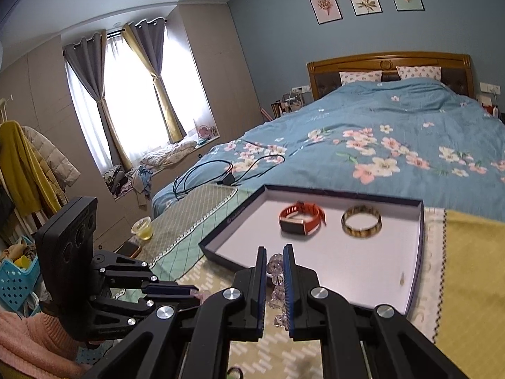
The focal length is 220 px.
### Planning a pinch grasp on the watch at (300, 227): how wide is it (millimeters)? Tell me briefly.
The real width of the watch at (300, 227) is roughly 71 mm.

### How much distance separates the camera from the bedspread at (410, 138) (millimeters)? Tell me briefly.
The bedspread at (410, 138) lies at roughly 721 mm from the camera.

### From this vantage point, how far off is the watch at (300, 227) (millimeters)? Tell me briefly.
From the lens, the watch at (300, 227) is about 316 mm away.

